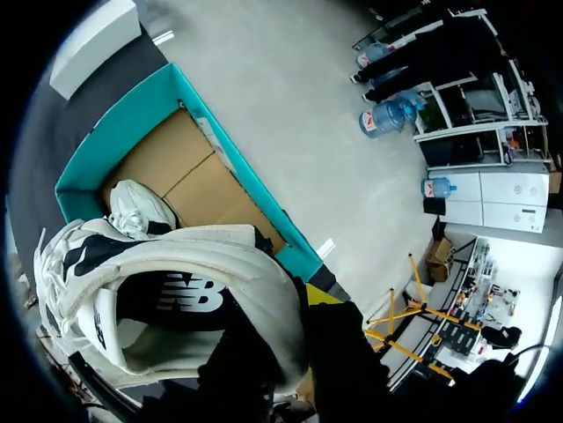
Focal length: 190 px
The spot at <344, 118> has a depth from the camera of 137.8 cm.
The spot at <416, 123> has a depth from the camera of 170.9 cm.
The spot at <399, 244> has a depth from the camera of 180.4 cm.
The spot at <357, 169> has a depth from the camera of 146.4 cm.
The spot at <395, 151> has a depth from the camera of 167.9 cm.
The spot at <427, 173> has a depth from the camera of 200.7 cm.
